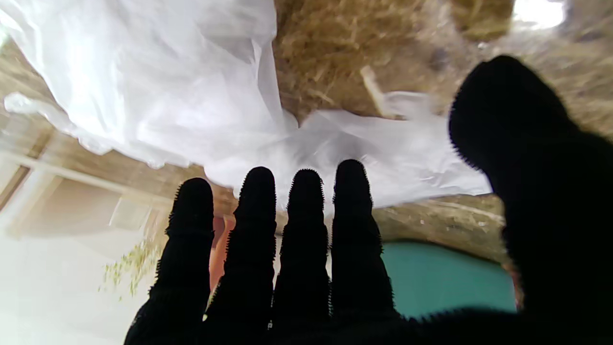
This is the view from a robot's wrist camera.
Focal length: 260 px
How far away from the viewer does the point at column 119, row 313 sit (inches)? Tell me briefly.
The point at column 119, row 313 lies at roughly 20 inches from the camera.
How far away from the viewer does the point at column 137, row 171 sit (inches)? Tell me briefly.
The point at column 137, row 171 lies at roughly 15 inches from the camera.
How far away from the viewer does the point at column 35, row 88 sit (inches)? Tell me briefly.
The point at column 35, row 88 lies at roughly 7 inches from the camera.
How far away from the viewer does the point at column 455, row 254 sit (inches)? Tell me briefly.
The point at column 455, row 254 lies at roughly 12 inches from the camera.
